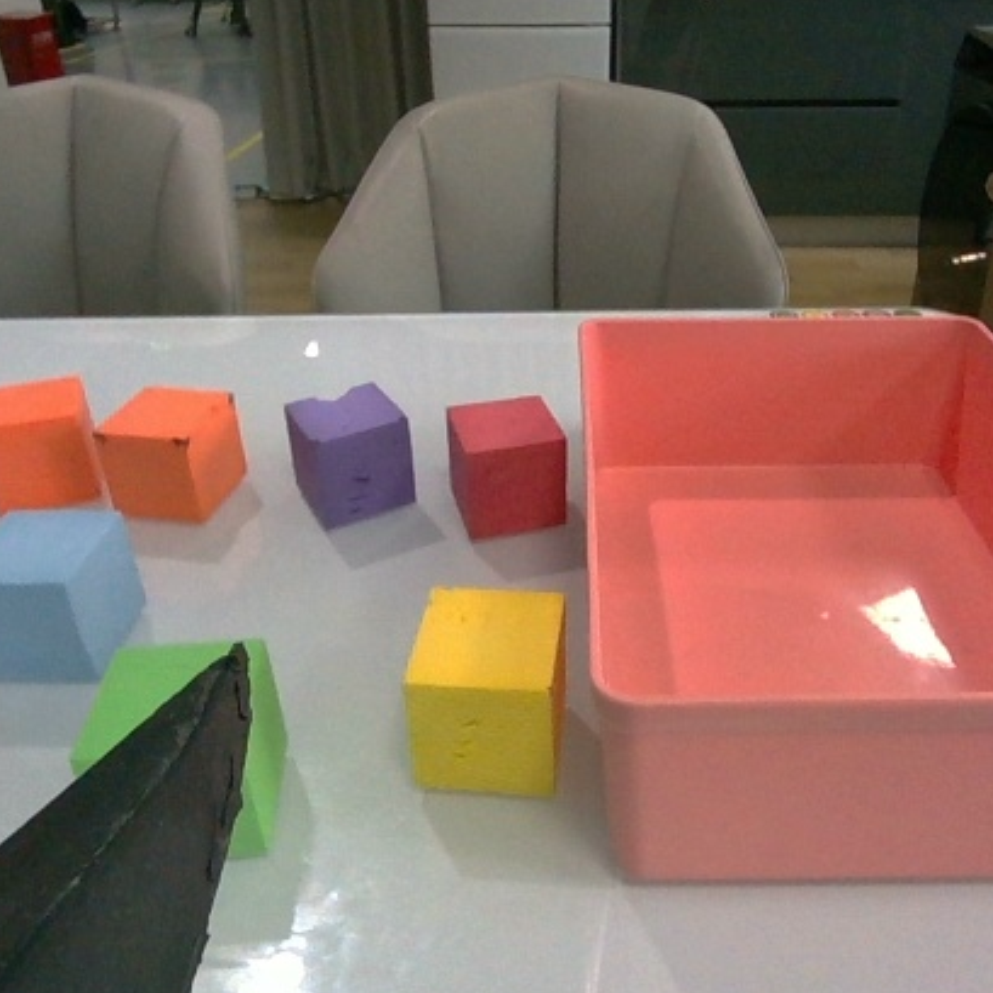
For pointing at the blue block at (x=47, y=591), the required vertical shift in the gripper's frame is down.
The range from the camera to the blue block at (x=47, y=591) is 44.2 cm.
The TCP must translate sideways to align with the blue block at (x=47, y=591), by 23.2 cm left.
